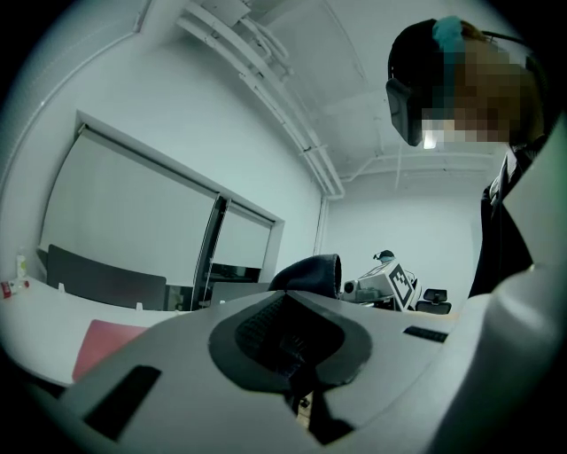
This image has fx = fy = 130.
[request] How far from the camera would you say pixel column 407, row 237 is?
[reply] About 1587 millimeters
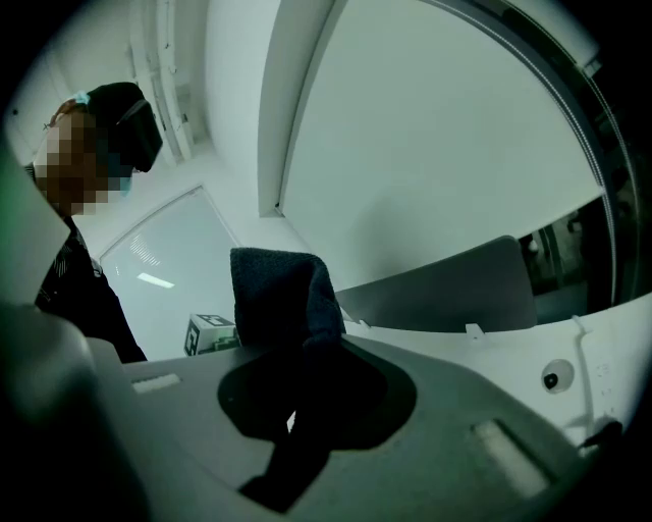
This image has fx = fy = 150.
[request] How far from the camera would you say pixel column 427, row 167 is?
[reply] About 319 millimeters
